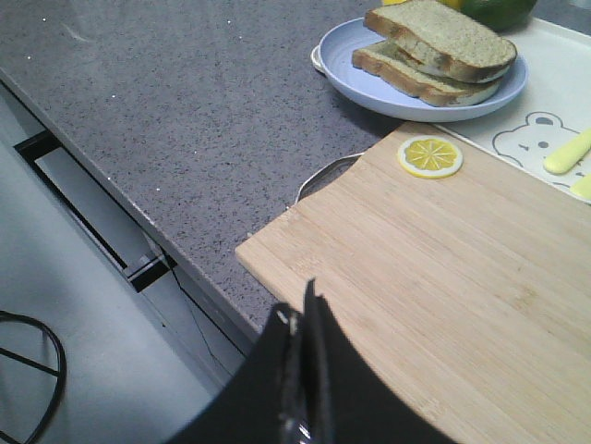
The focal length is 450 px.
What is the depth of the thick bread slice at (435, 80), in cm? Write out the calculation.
Physical size ≈ 15.1 cm
Edges: (354, 52), (484, 98)
Apparent size = √((484 - 354)² + (98 - 52)²) = 138 px
Depth = focal length × physical size / apparent size = 450 × 15.1 / 138 = 49.2 cm
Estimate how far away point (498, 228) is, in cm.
36.8
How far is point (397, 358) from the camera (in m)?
0.30
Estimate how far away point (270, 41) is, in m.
0.62
